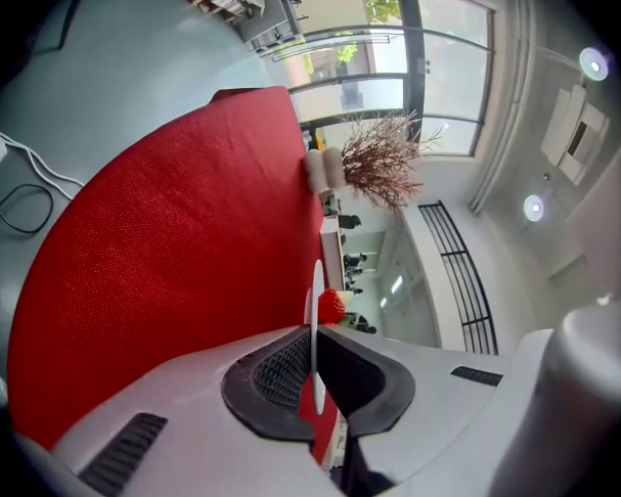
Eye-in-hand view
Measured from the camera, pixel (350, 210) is 406 cm away.
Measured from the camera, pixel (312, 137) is 264 cm away.
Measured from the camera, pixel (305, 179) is 31 cm away.
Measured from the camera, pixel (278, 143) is 18 cm away.
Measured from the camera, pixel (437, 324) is 211 cm away.
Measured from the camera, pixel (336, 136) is 275 cm away.
